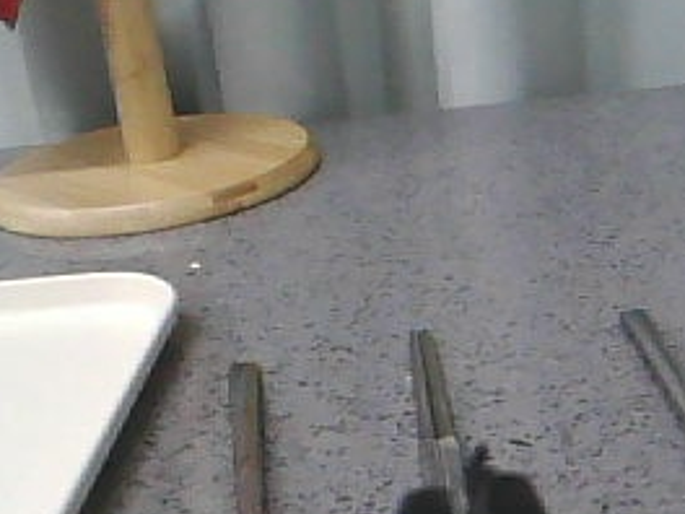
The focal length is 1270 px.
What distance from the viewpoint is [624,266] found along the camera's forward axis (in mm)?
442

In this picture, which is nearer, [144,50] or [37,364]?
[37,364]

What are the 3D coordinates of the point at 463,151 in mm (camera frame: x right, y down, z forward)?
(56, -49, 591)

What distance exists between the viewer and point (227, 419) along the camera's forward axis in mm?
378

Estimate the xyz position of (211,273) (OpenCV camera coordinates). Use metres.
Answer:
(-0.049, 0.006, 0.487)

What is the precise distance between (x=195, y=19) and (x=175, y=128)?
9.8cm

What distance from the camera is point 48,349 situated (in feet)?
1.430

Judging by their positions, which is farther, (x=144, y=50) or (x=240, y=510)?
(x=144, y=50)

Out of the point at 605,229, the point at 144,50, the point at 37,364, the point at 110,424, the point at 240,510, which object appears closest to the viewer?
the point at 240,510

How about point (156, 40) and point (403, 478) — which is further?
point (156, 40)

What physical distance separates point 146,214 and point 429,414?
21.6 cm

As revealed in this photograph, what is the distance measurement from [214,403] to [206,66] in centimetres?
32.6

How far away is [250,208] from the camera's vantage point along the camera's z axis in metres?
0.551

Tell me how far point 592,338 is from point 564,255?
0.071m

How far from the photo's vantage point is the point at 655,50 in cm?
66.3

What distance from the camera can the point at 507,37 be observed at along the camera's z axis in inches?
25.34

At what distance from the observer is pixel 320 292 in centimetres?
45.7

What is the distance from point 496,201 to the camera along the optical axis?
521 mm

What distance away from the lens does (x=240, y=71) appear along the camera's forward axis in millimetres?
672

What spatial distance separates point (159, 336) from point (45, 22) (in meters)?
0.315

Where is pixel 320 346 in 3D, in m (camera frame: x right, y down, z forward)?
(-0.007, 0.029, 0.413)

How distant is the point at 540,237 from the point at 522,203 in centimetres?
3.9

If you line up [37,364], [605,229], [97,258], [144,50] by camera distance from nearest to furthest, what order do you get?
[37,364]
[605,229]
[97,258]
[144,50]
